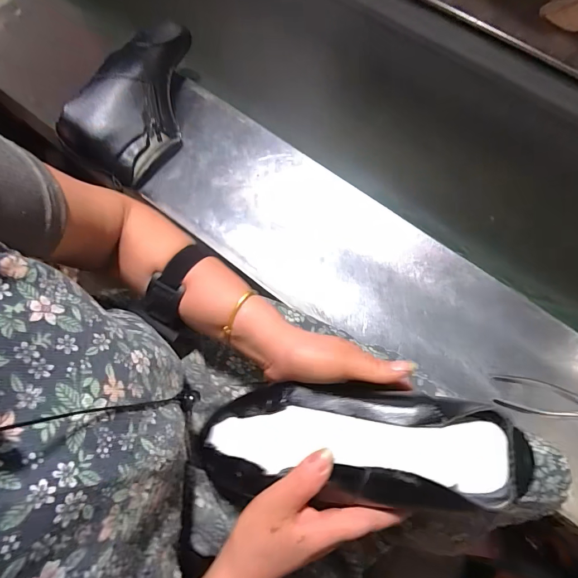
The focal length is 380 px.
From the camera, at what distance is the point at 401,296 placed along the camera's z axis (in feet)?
1.824

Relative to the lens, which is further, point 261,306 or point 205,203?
point 205,203

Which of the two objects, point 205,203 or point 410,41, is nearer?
point 205,203

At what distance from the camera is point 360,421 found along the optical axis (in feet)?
1.011

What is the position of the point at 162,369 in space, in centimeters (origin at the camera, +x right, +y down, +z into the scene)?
(-10.5, 6.7, 31.0)

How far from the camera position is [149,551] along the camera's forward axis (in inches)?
10.47

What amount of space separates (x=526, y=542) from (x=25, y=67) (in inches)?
50.20

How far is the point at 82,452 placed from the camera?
0.705 ft

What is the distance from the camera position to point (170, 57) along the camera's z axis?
0.605 meters

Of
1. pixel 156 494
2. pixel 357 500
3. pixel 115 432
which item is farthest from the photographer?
pixel 357 500

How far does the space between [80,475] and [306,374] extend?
0.585ft

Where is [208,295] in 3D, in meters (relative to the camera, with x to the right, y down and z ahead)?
(-0.077, 0.006, 0.358)

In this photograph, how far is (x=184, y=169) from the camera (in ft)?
2.018

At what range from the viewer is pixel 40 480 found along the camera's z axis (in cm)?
19.1

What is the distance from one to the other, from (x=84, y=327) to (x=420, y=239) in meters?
0.480

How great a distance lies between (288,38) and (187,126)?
540 millimetres

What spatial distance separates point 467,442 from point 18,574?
27.8 cm

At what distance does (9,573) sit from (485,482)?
0.282 m

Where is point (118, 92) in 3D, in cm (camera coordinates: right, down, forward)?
(-25.3, -29.2, 55.6)

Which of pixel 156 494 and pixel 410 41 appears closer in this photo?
pixel 156 494

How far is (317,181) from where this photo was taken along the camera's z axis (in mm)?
616

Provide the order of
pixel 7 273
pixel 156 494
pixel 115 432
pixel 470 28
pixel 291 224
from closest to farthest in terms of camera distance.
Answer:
pixel 7 273
pixel 115 432
pixel 156 494
pixel 291 224
pixel 470 28

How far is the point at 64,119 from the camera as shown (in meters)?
0.555
